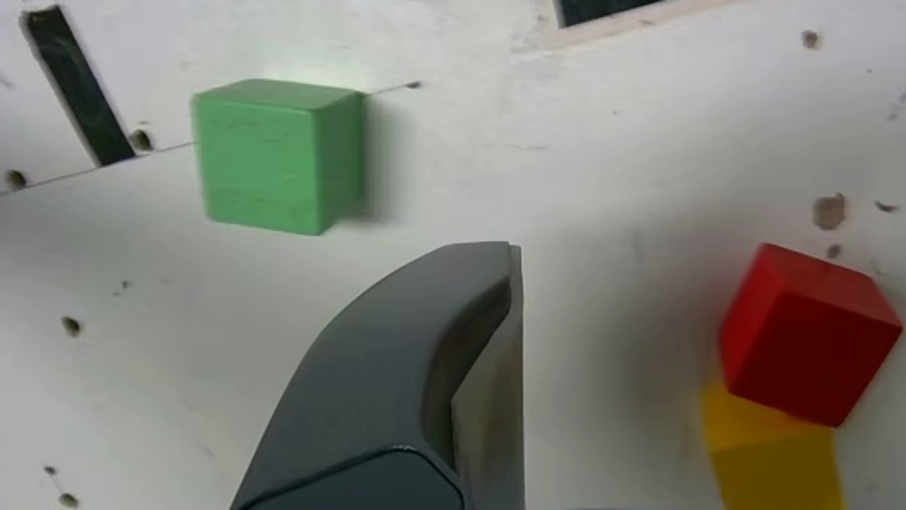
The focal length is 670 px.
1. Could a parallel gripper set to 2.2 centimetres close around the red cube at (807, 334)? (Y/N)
N
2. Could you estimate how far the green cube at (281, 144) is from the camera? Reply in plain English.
The camera depth at the green cube at (281, 144) is 20.1 centimetres.
